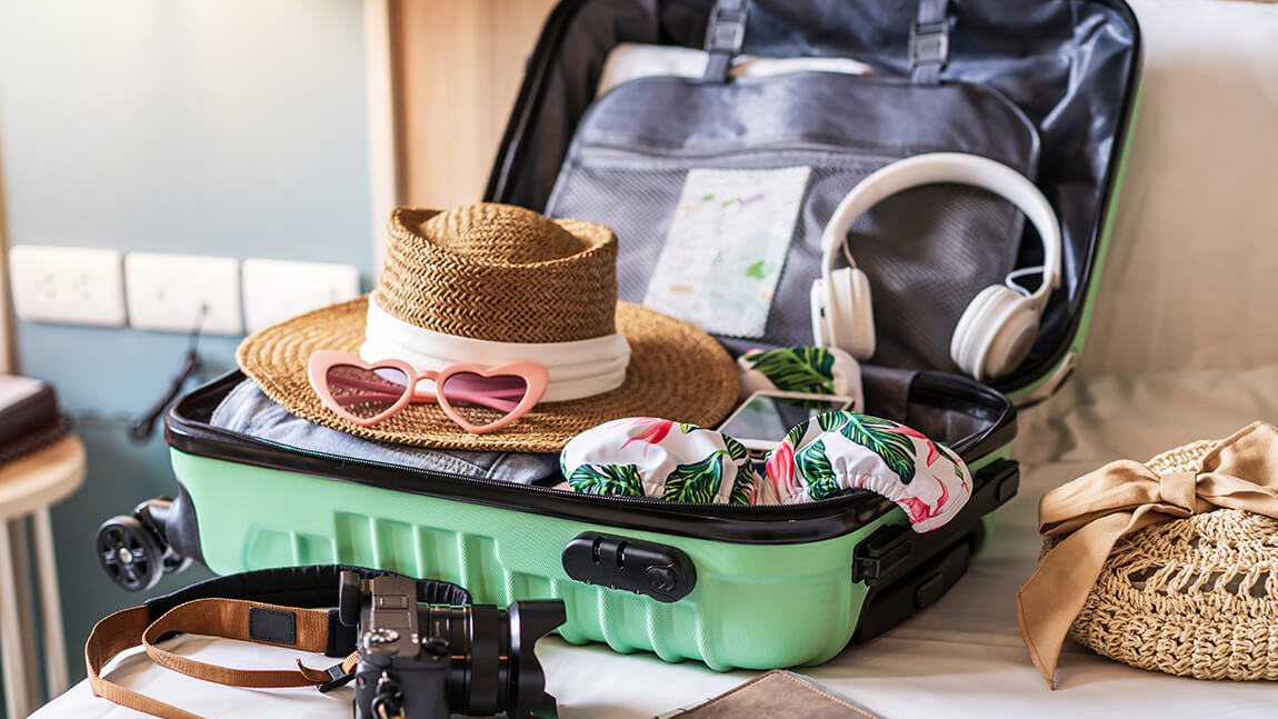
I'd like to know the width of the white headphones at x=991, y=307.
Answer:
166 mm
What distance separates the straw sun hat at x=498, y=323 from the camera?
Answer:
1020 mm
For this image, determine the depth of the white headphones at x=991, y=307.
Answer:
1138 mm
